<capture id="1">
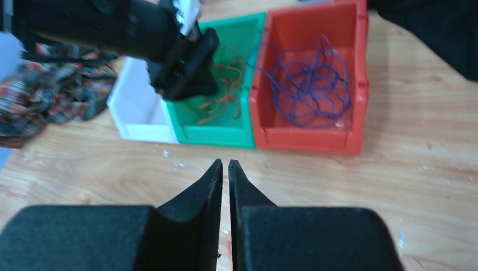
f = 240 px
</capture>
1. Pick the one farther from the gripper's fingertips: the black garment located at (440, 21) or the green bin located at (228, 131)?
the black garment
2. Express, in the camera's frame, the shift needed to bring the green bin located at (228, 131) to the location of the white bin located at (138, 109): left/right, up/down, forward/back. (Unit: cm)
left by 16.2 cm, up by 3.9 cm, forward by 11.2 cm
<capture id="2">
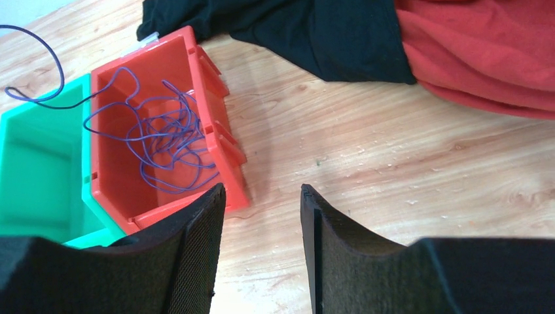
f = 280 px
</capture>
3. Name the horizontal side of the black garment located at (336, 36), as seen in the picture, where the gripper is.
left
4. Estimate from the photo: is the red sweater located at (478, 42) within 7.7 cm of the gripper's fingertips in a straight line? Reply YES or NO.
NO
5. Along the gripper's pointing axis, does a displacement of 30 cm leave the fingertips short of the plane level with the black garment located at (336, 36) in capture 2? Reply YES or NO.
NO
